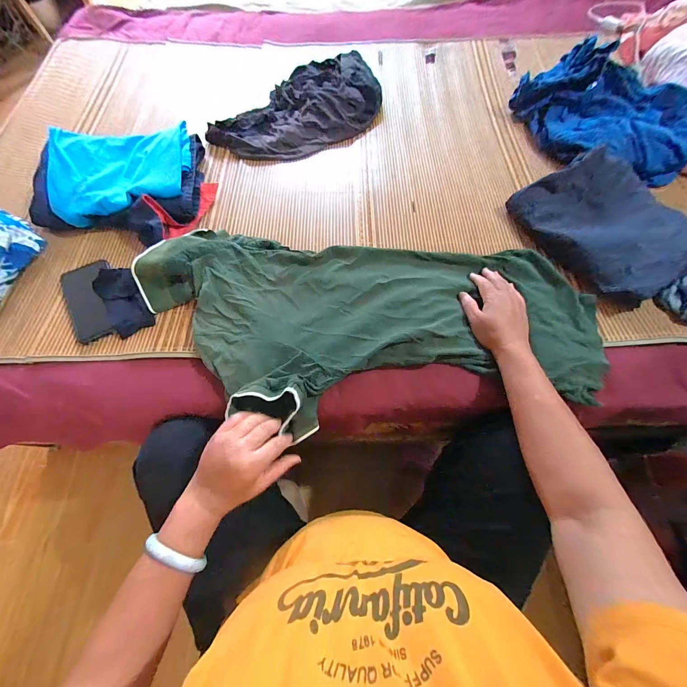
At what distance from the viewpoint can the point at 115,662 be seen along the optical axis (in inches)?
10.96

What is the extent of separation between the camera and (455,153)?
2.270 ft

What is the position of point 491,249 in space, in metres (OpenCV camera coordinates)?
(0.293, -0.186, 0.572)

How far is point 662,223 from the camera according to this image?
19.60 inches

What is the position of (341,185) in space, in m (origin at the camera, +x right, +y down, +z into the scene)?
(-0.005, -0.338, 0.620)

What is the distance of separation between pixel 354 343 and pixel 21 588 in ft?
3.497

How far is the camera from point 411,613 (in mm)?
223

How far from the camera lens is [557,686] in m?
0.182

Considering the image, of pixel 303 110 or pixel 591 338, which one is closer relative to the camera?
pixel 591 338

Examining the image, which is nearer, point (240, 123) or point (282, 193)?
point (282, 193)

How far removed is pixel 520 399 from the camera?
39.4 centimetres

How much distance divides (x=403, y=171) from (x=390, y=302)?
361 millimetres

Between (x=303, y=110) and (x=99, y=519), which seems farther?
(x=99, y=519)

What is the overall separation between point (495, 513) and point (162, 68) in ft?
4.230

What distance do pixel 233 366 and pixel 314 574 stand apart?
28.5cm

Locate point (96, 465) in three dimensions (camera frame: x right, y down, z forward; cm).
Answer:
(-67.9, 33.4, 79.5)

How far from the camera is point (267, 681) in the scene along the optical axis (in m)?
0.188

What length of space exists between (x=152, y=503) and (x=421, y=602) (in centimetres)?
38.2

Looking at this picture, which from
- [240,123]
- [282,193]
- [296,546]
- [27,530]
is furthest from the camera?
[27,530]

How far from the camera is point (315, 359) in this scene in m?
0.444

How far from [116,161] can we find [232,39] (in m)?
0.617

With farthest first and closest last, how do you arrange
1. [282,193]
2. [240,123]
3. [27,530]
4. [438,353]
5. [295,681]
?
[27,530]
[240,123]
[282,193]
[438,353]
[295,681]

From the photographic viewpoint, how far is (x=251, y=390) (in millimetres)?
414
